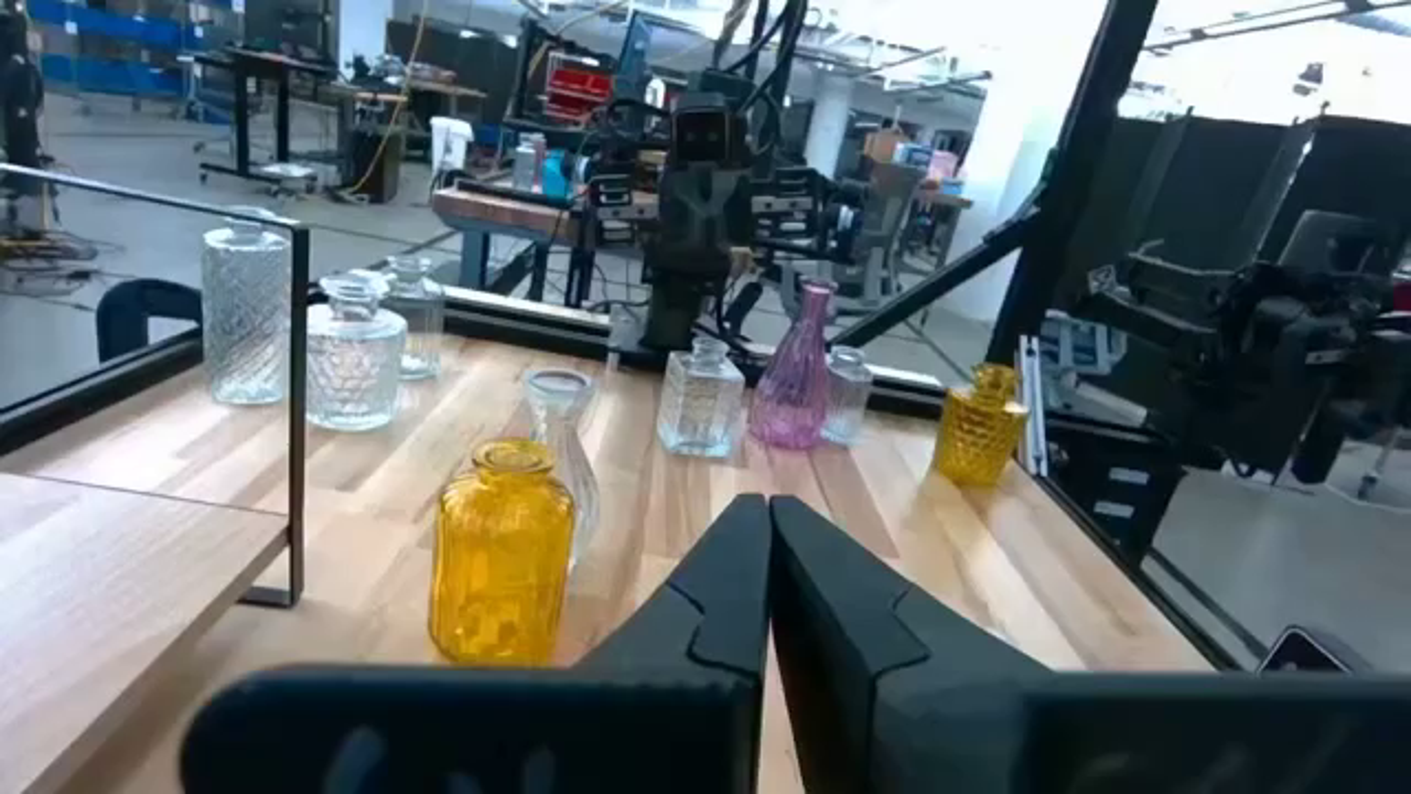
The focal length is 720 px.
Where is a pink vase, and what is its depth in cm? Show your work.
Location: (790, 393)
Edge pixels: (783, 445), (807, 279)
Size in the image = √((807 − 783)² + (445 − 279)²) = 168 px
Physical size ≈ 14.4 cm
Distance = focal length × physical size ÷ size in the image = 720 × 14.4 ÷ 168 = 61.7 cm
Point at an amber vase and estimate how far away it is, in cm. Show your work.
Location: (508, 506)
Edge pixels: (437, 545), (568, 560)
Size in the image = √((568 − 437)² + (560 − 545)²) = 132 px
Physical size ≈ 5.7 cm
Distance = focal length × physical size ÷ size in the image = 720 × 5.7 ÷ 132 = 31.1 cm
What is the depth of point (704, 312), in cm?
75.2
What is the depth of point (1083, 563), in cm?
53.7
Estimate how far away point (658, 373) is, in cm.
74.7
